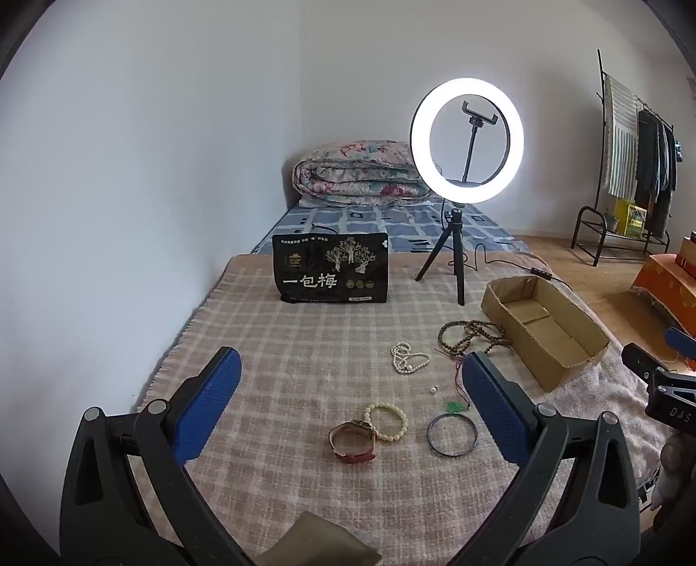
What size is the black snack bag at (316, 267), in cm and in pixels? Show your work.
True size ≈ 23.4 cm
Edge pixels: (273, 268), (387, 267)
Size in the image = √((387 - 273)² + (268 - 267)²) = 114 px
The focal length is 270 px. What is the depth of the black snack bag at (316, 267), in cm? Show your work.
Depth = focal length · true size / size in the image = 270 · 23.4 / 114 = 55.4 cm
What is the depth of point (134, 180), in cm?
32.7
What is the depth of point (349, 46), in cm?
127.1
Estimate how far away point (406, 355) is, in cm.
42.5
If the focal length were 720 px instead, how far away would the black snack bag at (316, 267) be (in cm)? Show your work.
Depth = focal length · true size / size in the image = 720 · 23.4 / 114 = 147.8 cm
